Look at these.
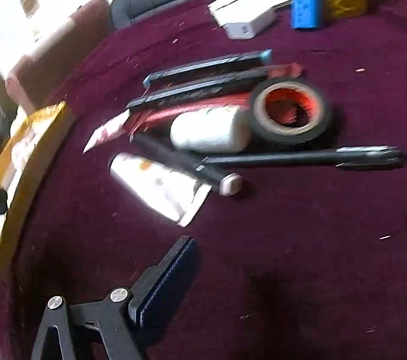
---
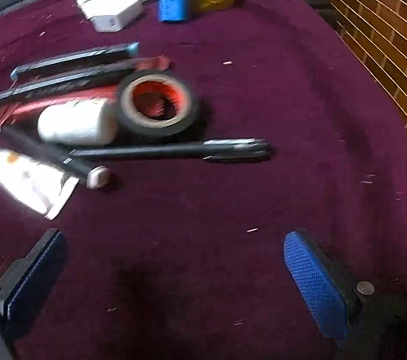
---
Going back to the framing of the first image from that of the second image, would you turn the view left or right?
left
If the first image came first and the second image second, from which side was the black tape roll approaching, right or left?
right
